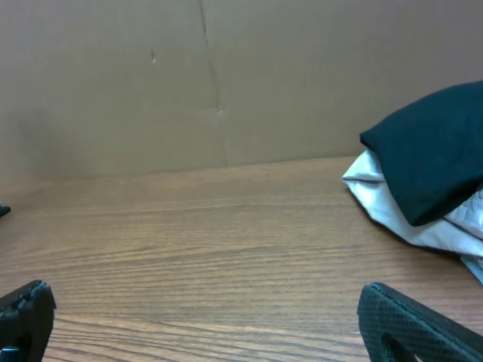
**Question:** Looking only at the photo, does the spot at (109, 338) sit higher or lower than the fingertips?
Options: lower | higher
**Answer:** lower

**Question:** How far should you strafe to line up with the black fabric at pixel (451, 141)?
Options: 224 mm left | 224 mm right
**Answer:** 224 mm right

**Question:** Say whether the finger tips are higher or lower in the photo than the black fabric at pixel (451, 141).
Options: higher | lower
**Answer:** lower

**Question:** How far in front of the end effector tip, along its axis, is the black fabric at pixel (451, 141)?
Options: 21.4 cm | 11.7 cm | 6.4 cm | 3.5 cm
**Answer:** 21.4 cm

